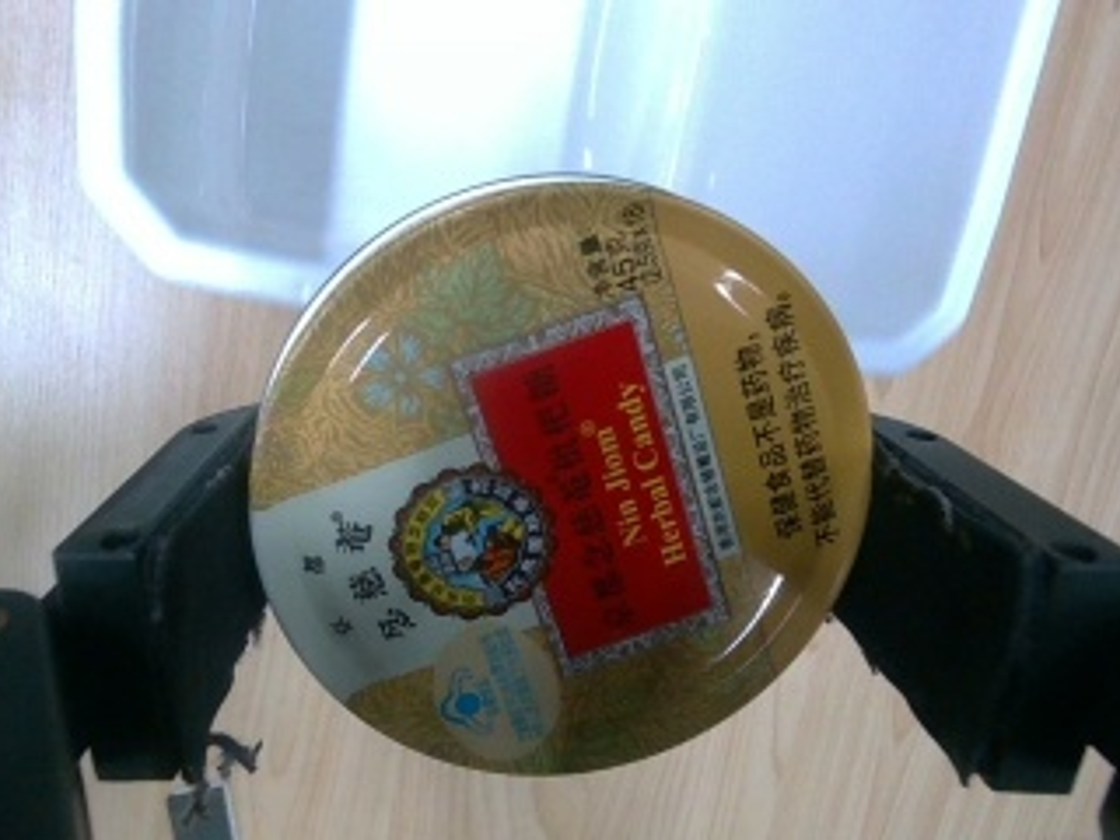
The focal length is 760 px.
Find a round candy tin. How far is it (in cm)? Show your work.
Location: (561, 463)
Opposite edges: (253, 476), (866, 476)
Span in the image = 866 − 253 = 613 px
True span ≈ 6.6 cm
Distance = focal length × true span / span in the image = 760 × 6.6 / 613 = 8.2 cm
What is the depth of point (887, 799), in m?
0.375
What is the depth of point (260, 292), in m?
0.254
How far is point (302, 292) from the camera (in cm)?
25.7
